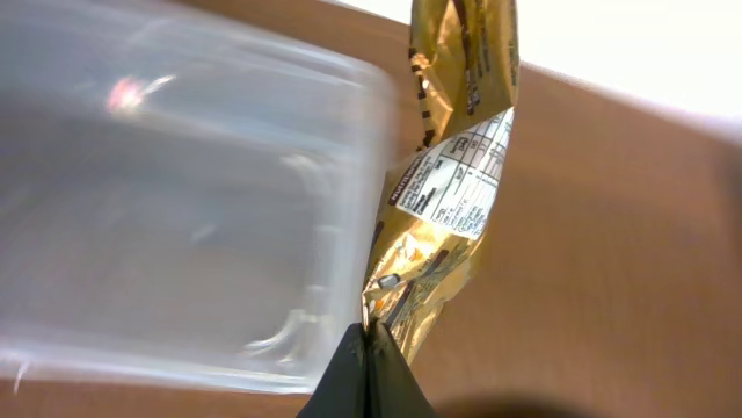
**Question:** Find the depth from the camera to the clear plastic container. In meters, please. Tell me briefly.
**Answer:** The depth is 0.273 m.

